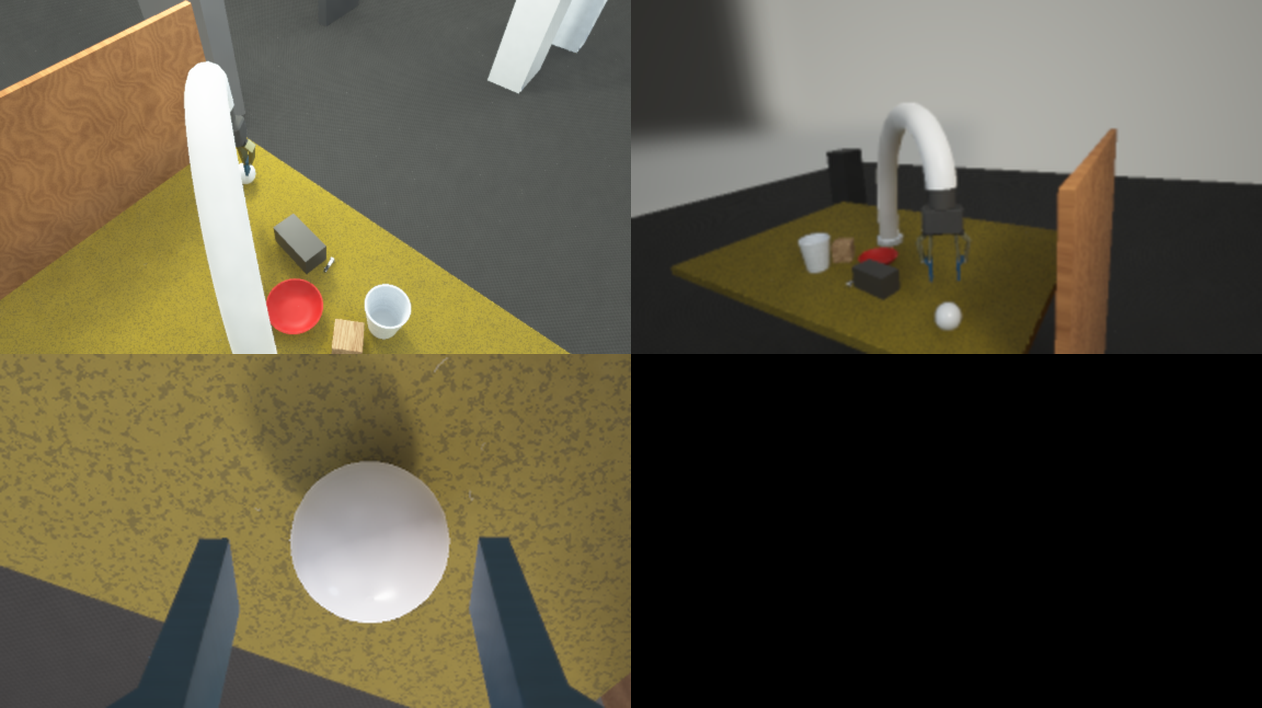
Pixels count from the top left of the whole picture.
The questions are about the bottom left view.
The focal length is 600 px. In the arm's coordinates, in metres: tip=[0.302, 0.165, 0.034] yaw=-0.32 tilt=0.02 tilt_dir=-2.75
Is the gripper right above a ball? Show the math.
Ball: pixel (369, 541)
Where the gripper would land: (359, 390)
Error right in the picture ≈ 0.004 m
Error up in the picture ≈ -0.027 m
Picture right, in the arm's axes = (cos(yaw), sin(yaw)) = (cos(-0.32), sin(-0.32)) = (0.949, -0.315)
Picture up, in the arm's axes = (-sin(yaw), cos(yaw)) = (0.315, 0.949)
Move = error right · picture right + error up · picture up = 0.004 · (0.949, -0.315) + (-0.027) · (0.315, 0.949) = (-0.005, -0.027) m
Target = tip + move = (0.302, 0.165) + (-0.005, -0.027) = (0.297, 0.138) m
Distance to move = √((-0.005)² + (-0.027)²) = 0.027 m
Lined up (within 0.02 m)? 0.027 ≥ 0.02, so no
